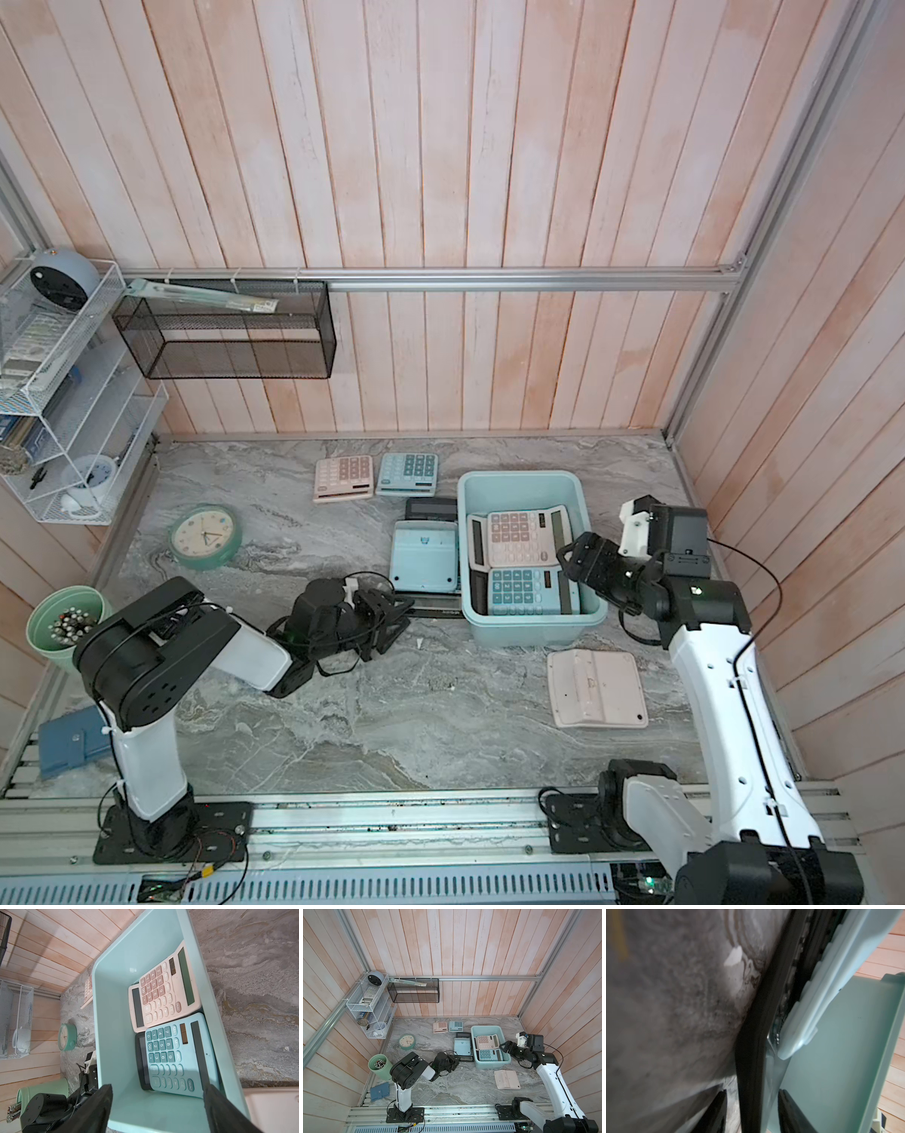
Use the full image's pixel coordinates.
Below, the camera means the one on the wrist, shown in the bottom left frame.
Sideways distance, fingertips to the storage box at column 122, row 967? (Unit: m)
Maybe 0.084 m left.
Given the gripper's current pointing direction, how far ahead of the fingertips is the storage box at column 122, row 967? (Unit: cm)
Roughly 24.0 cm ahead of the tips.
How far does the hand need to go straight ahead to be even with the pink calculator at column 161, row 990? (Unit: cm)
Approx. 19.4 cm.
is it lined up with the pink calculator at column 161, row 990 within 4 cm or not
yes
